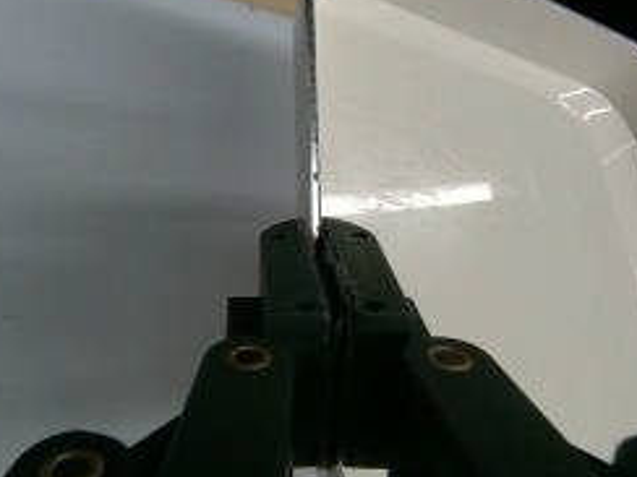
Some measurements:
**Question:** Determine whether pixel (212, 186) or pixel (110, 254) is closer to the camera. Tell me briefly.
**Answer:** Pixel (110, 254), it seems.

**Question:** Of pixel (390, 204) and pixel (586, 293), which is a longer way from the camera? Tell me briefly.
**Answer:** Pixel (586, 293), I'd say.

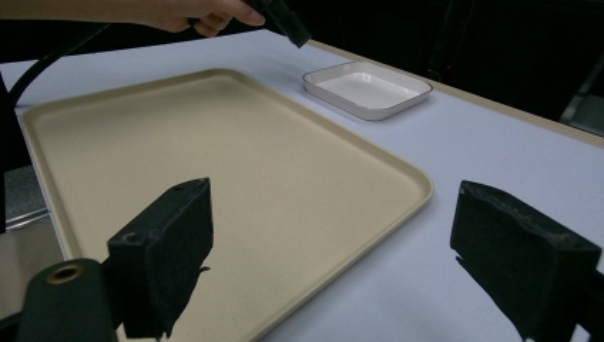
**Question:** Determine whether pixel (466, 205) or pixel (479, 311) is closer to the camera. Tell me briefly.
**Answer:** Pixel (466, 205), it seems.

**Question:** Of pixel (69, 240) and pixel (452, 27), which is a longer way from the camera? Tell me briefly.
**Answer:** Pixel (452, 27), I'd say.

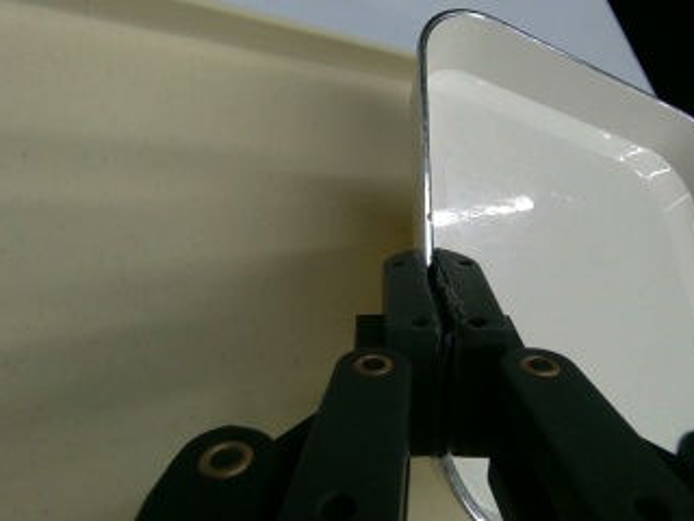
**Question:** Of pixel (137, 213) and pixel (408, 122), which is a longer way from the camera? Tell me briefly.
**Answer:** Pixel (408, 122), I'd say.

